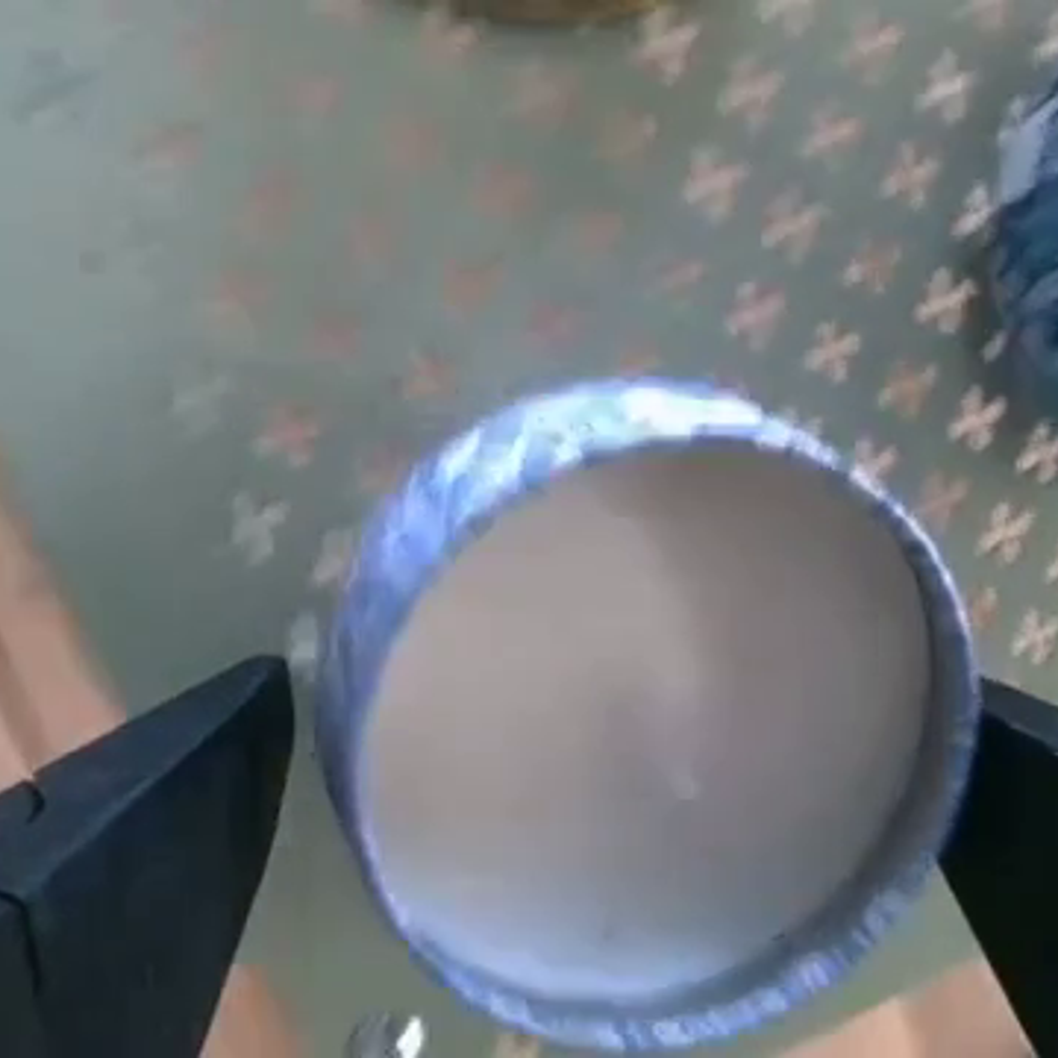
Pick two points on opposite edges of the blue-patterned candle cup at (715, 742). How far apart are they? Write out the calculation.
Actual size ~ 5.8 cm
Edges: (336, 616), (946, 819)
Size in the image = sqrt((946 - 336)**2 + (819 - 616)**2) = 643 px
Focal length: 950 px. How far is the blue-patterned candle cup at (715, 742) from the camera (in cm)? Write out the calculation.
Depth = focal length * actual size / size in the image = 950 * 5.8 / 643 = 8.6 cm
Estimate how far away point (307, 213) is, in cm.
10.3
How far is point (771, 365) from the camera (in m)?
0.116
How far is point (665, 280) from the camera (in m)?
0.112
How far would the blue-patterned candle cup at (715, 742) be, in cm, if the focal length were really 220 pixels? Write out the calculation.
Depth = focal length * actual size / size in the image = 220 * 5.8 / 643 = 2.0 cm
